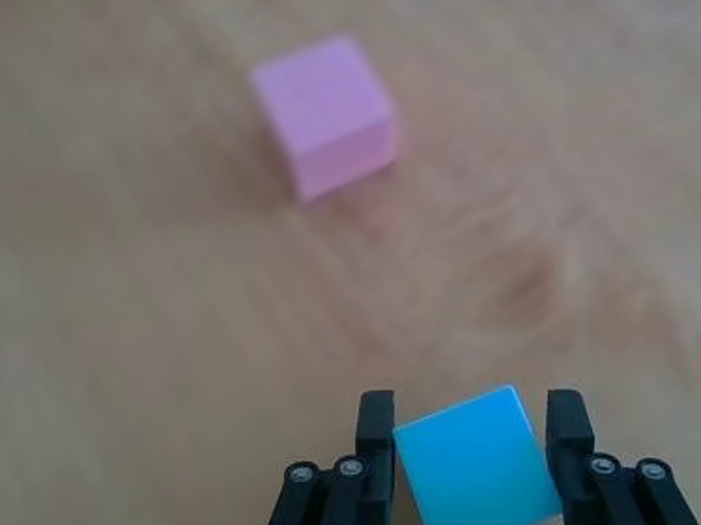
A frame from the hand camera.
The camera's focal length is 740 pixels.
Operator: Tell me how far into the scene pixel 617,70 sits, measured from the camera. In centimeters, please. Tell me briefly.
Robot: It's 23.6 cm away.
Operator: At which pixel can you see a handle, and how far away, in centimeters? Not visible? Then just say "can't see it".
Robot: can't see it
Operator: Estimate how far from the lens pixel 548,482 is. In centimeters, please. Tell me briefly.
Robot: 16.2 cm.
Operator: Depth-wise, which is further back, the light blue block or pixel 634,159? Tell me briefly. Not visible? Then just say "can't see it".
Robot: My answer is pixel 634,159.
